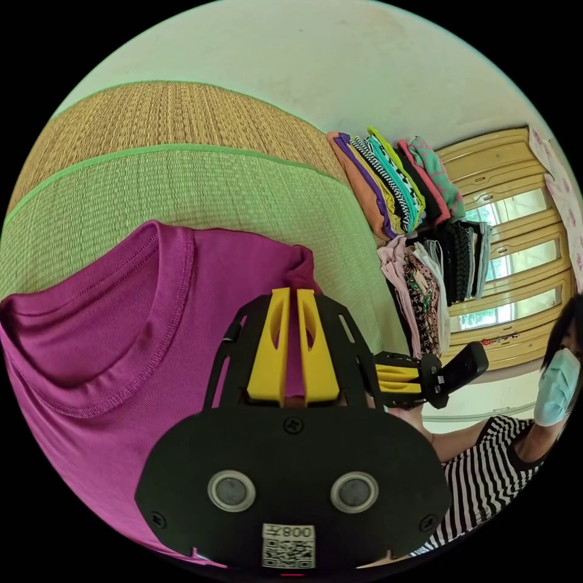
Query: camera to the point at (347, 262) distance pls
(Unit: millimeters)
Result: 363 mm
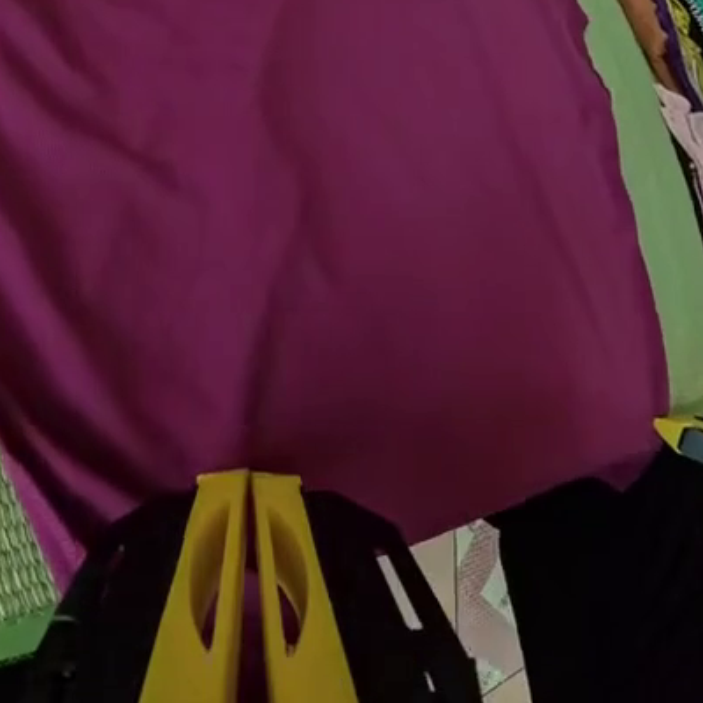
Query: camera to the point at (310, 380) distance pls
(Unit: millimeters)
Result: 239 mm
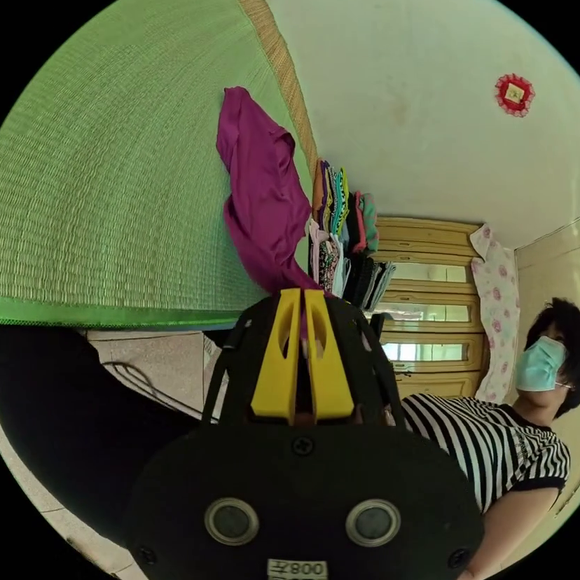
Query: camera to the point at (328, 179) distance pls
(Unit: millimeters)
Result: 1129 mm
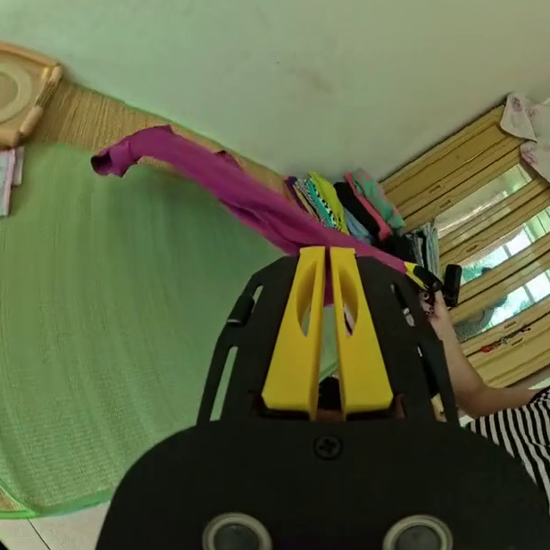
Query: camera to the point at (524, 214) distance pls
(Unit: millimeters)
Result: 1229 mm
